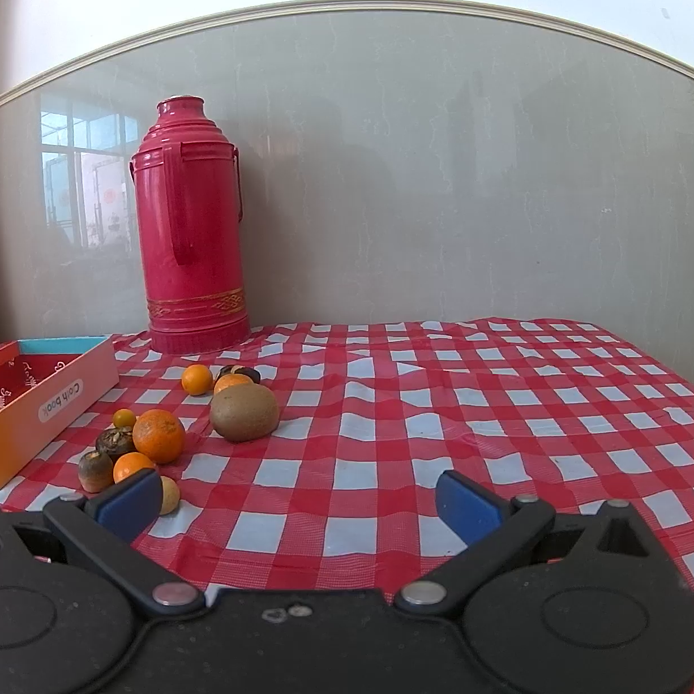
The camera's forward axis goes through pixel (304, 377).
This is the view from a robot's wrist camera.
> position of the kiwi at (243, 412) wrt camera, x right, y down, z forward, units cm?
(-4.6, 3.2, 33.5)
